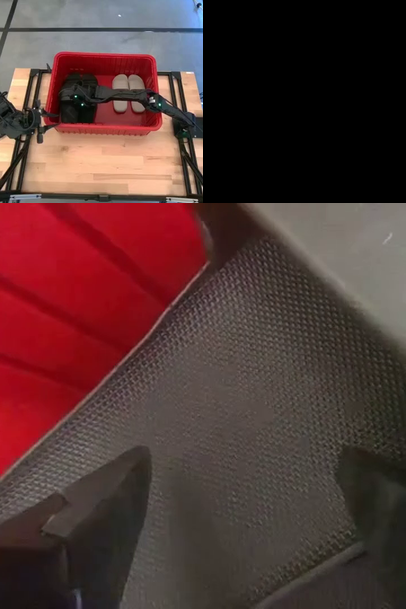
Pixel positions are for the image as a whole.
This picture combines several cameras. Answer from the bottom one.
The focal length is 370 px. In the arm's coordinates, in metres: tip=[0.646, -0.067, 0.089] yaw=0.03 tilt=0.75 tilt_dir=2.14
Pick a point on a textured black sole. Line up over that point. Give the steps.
Textured black sole: pixel (253, 417)
Where the gripper would land: (259, 468)
Gap right in the image ≈ -0.001 m
Gap up in the image ≈ 0.016 m
Image right, in the arm's axes = (cos(yaw), sin(yaw)) = (cos(0.03), sin(0.03)) = (1.000, 0.030)
Image up, in the arm's axes = (-sin(yaw), cos(yaw)) = (-0.030, 1.000)
Move = gap right · image right + gap up · image up = -0.001 · (1.000, 0.030) + 0.016 · (-0.030, 1.000) = (-0.001, 0.016) m
New position = tip + move = (0.646, -0.067) + (-0.001, 0.016) = (0.645, -0.051) m
Length of the move = √((-0.001)² + 0.016²) = 0.016 m
Lined up to begin with (within 0.02 m)? 0.016 < 0.02, so yes
